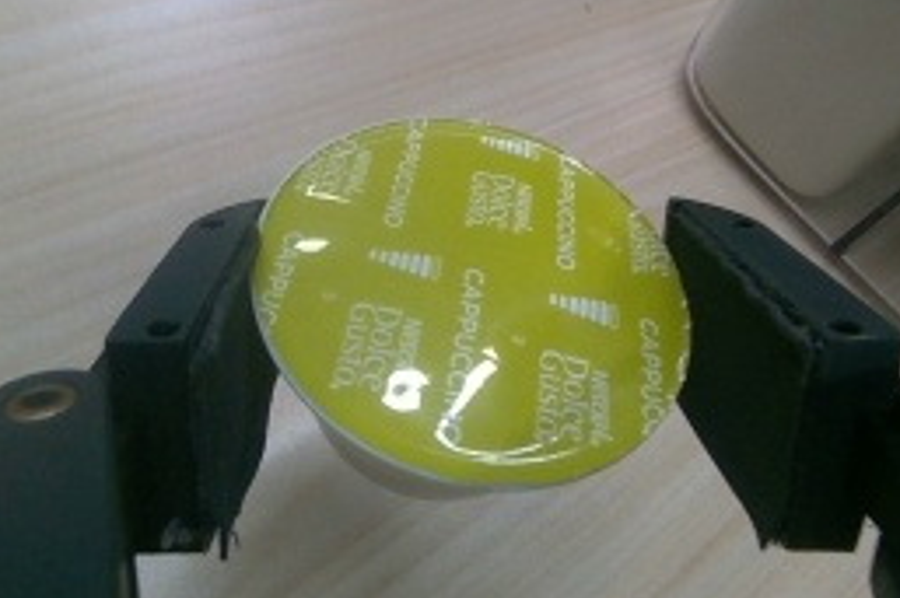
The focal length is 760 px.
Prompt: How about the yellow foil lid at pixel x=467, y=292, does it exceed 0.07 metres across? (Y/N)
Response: N

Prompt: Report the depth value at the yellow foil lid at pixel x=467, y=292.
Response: 83 millimetres

